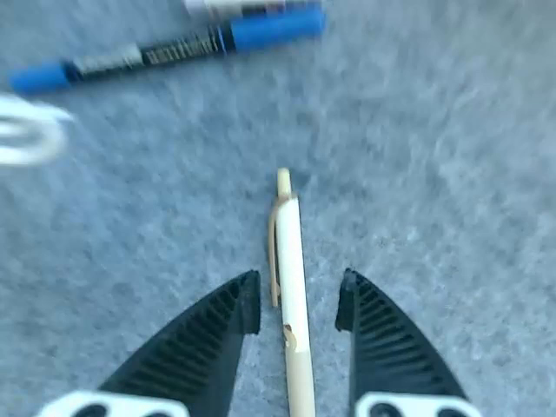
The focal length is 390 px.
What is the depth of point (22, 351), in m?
0.174
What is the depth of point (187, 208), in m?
0.173
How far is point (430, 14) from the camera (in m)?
0.175
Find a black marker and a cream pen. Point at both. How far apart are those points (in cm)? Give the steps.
Black marker: pixel (165, 52), depth ≈ 17.3 cm
Cream pen: pixel (292, 294), depth ≈ 16.4 cm
Offset in the image plane ≈ 11.9 cm
Depth offset = 17.3 - 16.4 = 0.9 cm
Distance = √(offset in the image plane² + depth offset²) = √(11.9² + 0.9²) = 11.9 cm
